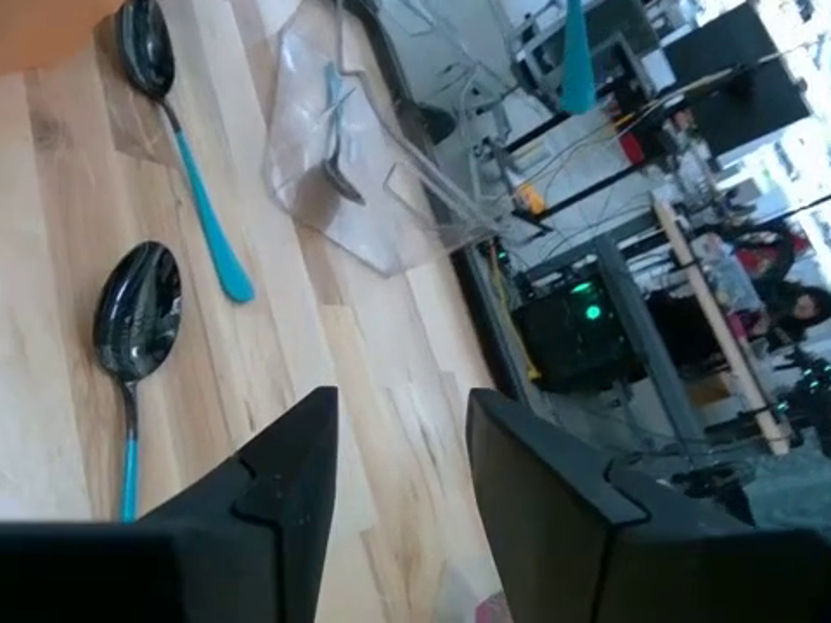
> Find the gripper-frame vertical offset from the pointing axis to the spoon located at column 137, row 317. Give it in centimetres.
down 3.5 centimetres
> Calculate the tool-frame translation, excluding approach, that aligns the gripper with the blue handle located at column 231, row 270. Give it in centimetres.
left 8.3 centimetres, down 3.8 centimetres
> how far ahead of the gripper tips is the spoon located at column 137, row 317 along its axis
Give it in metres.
0.142 metres
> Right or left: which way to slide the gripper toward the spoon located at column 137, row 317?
left
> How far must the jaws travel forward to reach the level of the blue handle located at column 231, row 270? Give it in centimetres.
23.0 centimetres
